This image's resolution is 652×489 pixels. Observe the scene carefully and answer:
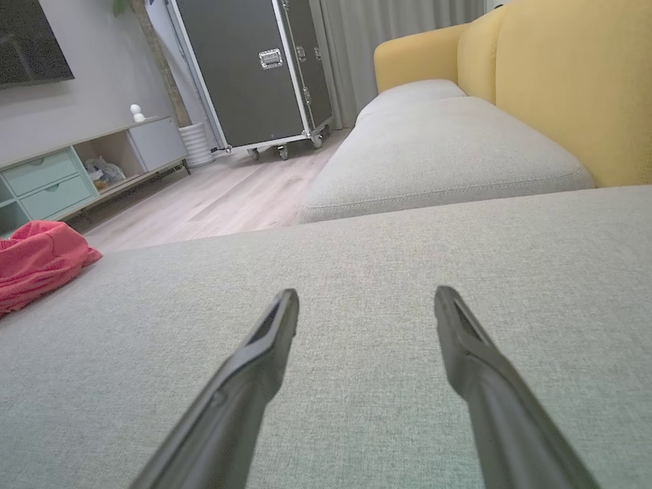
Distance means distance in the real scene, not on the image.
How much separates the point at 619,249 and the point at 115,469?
0.395 m

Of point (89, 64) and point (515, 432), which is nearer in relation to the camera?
point (515, 432)

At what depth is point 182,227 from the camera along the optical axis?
1846mm

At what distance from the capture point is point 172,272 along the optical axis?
0.409 m

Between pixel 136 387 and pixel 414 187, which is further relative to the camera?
pixel 414 187

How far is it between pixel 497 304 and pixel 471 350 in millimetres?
175

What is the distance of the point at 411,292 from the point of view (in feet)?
0.851

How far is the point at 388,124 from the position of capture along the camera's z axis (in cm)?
105.1

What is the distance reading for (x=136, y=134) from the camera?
101.64 inches

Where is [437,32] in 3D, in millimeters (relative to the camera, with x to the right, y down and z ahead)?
(805, -1525, 2431)

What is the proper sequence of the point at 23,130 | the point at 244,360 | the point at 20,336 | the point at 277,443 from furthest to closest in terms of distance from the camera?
the point at 23,130 > the point at 20,336 > the point at 277,443 > the point at 244,360

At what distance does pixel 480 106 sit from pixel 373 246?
101.2 cm

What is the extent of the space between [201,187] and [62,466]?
2510 millimetres

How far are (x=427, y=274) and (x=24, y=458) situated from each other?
0.314m

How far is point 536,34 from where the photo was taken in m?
0.860

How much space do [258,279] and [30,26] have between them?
114.59 inches

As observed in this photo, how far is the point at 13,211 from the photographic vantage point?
6.137 ft

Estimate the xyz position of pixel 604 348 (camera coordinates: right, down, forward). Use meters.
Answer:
(0.165, 0.061, 0.176)

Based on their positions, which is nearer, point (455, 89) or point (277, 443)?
point (277, 443)

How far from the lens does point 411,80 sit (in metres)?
2.548

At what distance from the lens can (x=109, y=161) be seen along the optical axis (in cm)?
265.5

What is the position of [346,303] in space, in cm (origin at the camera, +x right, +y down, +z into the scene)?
(1.6, 4.8, 26.8)

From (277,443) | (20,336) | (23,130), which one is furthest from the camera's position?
(23,130)
